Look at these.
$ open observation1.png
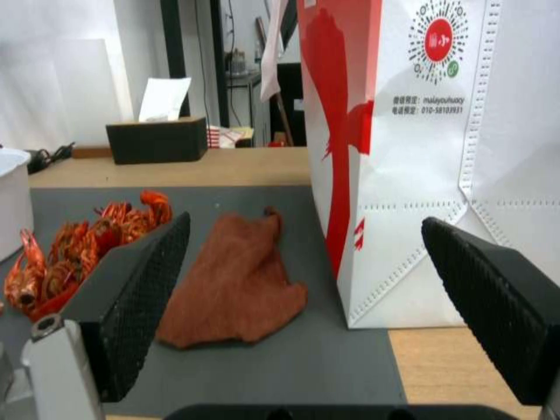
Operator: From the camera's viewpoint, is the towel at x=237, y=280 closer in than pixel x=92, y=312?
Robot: No
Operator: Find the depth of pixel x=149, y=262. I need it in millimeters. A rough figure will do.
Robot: 88mm
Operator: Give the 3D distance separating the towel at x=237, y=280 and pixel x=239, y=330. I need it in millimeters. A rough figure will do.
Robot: 44mm
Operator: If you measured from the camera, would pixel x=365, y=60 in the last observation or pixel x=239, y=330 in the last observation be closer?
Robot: Pixel x=365, y=60 in the last observation
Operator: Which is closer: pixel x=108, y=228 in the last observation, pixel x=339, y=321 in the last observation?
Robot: Pixel x=339, y=321 in the last observation
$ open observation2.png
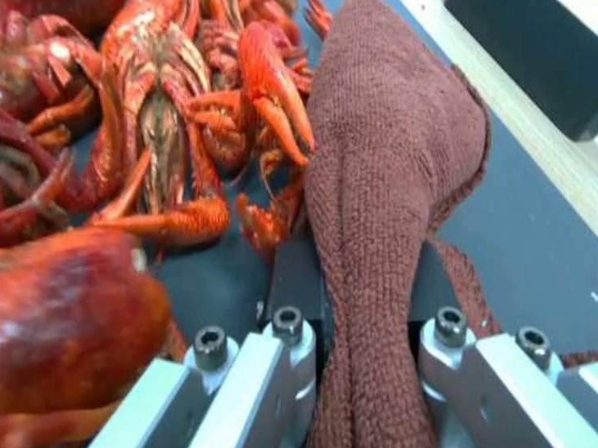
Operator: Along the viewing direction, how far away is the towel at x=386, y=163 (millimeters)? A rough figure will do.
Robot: 117mm
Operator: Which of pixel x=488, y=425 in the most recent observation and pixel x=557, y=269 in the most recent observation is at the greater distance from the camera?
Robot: Pixel x=557, y=269 in the most recent observation
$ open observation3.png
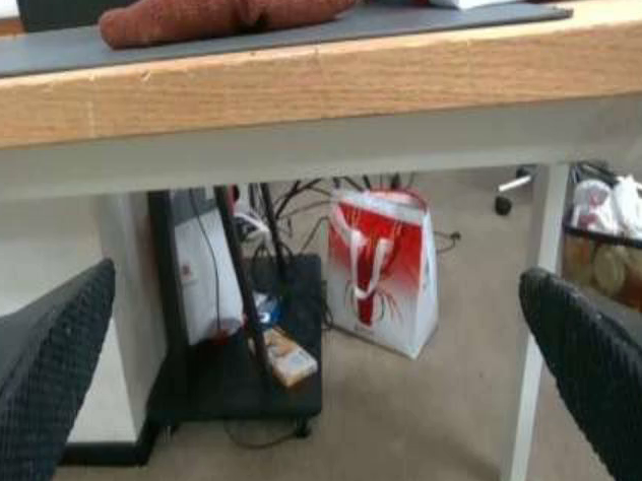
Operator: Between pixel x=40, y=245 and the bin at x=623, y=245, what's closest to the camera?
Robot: Pixel x=40, y=245
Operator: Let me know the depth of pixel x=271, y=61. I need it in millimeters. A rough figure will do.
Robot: 212mm
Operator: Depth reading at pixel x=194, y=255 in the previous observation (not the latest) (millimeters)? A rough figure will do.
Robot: 144mm
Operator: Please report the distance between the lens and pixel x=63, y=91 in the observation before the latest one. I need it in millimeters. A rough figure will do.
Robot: 146mm
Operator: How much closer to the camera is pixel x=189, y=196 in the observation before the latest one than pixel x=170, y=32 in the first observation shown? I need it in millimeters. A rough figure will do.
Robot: 735mm
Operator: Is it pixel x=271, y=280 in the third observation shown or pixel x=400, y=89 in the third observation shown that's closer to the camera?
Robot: Pixel x=400, y=89 in the third observation shown
